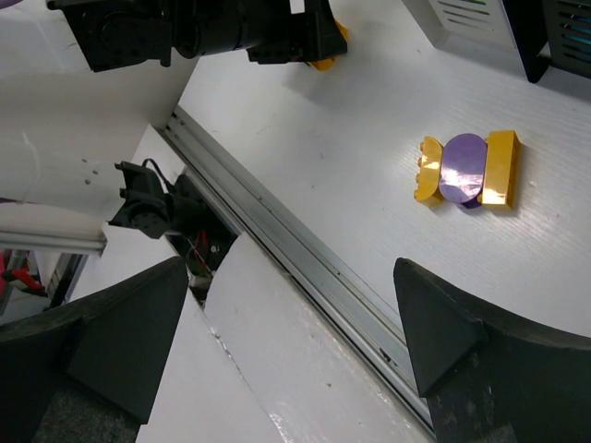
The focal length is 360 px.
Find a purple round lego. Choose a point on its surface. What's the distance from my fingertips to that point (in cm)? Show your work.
Where the fingertips would meet: pixel (289, 265), depth: about 14.9 cm
Purple round lego: pixel (464, 151), depth: about 31.8 cm
Forward = object depth - fingertip depth = 31.8 - 14.9 = 16.9 cm
Right of the fingertips: about 14.8 cm
Down from the fingertips: about -7.8 cm
Total distance = sqrt(forward^2 + right^2 + down^2) = sqrt(16.9^2 + 14.8^2 + (-7.8)^2) = 23.8 cm
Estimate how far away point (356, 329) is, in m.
0.397
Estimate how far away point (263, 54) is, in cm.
42.1
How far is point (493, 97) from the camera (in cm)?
34.0
